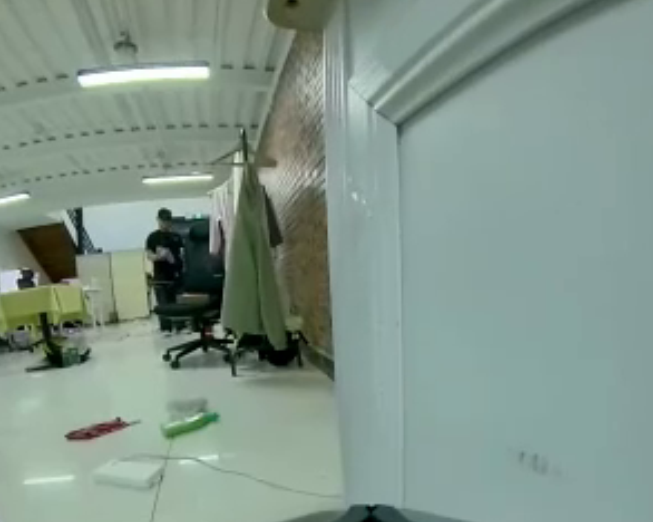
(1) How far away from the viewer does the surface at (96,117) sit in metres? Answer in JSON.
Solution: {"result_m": 3.99}
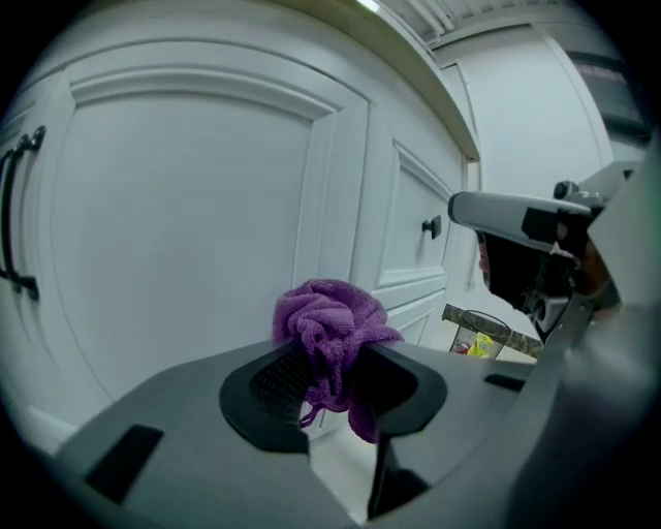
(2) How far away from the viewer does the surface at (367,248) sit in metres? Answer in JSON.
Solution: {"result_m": 0.14}
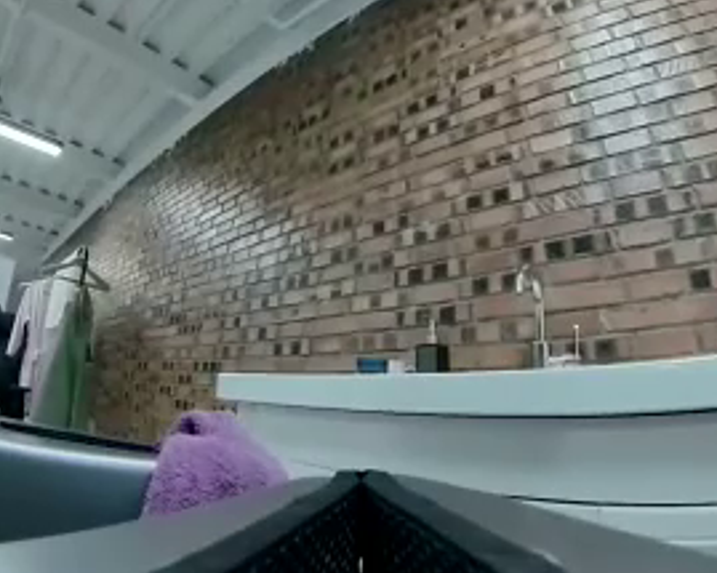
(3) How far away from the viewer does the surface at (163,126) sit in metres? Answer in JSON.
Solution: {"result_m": 3.00}
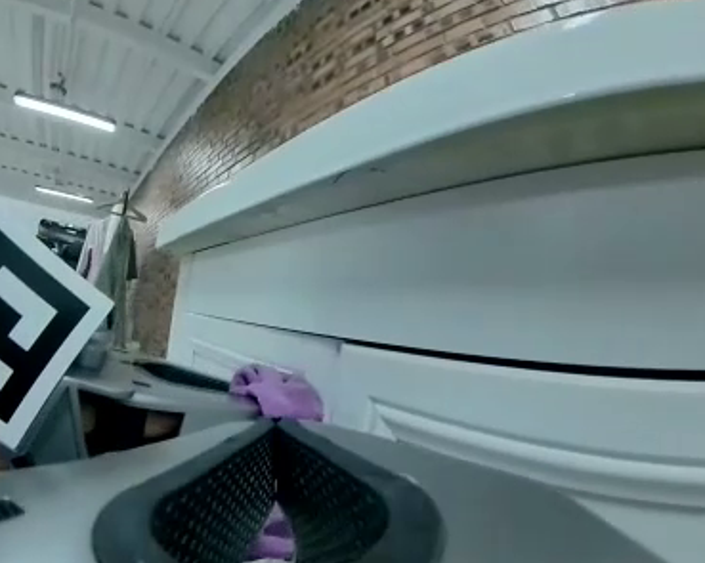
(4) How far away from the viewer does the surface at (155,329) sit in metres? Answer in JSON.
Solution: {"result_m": 1.82}
